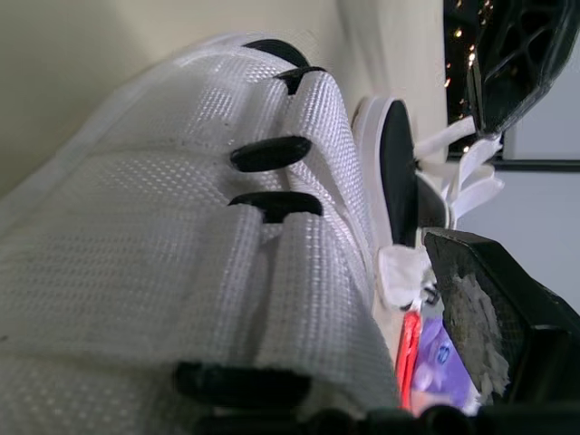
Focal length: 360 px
Estimate the camera's range to the spot at (146, 98). Give it in centimetres. Answer in a sentence.
Its depth is about 8.9 centimetres.
Estimate the camera's range to the spot at (375, 69). Give it in centimetres. Answer in a sentence.
Its depth is about 27.7 centimetres.
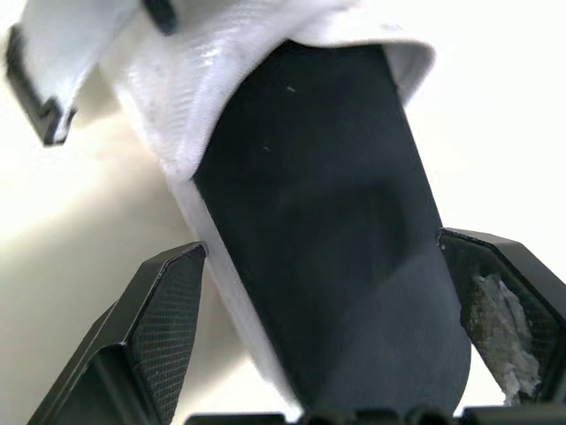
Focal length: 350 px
Estimate the camera's range to the spot at (489, 268). Give it in centimetres. Answer in a sentence.
Its depth is about 7.7 centimetres.
Estimate the camera's range to the spot at (74, 168). Give it in centimetres. Answer in a sentence.
Its depth is about 10.3 centimetres.
